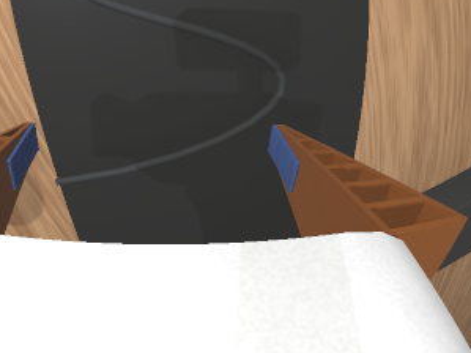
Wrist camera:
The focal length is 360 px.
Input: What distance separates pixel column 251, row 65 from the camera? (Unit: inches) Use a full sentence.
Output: The camera depth at pixel column 251, row 65 is 8.1 inches.
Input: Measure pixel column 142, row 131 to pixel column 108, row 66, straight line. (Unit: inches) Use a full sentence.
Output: Measured point to point, pixel column 142, row 131 and pixel column 108, row 66 are 1.9 inches apart.
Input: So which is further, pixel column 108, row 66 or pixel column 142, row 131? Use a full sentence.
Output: Comparing pixel column 108, row 66 with pixel column 142, row 131, the object at greater depth is pixel column 142, row 131.
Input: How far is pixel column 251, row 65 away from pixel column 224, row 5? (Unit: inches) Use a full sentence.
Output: Pixel column 251, row 65 and pixel column 224, row 5 sit about 1.6 inches from each other.
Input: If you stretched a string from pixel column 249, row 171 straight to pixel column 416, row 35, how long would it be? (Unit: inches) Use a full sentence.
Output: The 3D distance between pixel column 249, row 171 and pixel column 416, row 35 comes to 6.1 inches.
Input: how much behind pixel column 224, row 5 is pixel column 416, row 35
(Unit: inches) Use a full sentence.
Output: Compared with pixel column 224, row 5, pixel column 416, row 35 is farther from the lens by 1.6 inches.
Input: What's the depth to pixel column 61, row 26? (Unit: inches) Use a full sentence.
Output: Looking through the camera, pixel column 61, row 26 is about 6.5 inches away.
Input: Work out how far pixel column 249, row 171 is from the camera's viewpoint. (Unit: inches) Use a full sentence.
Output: Pixel column 249, row 171 appears at a camera distance of 9.8 inches.
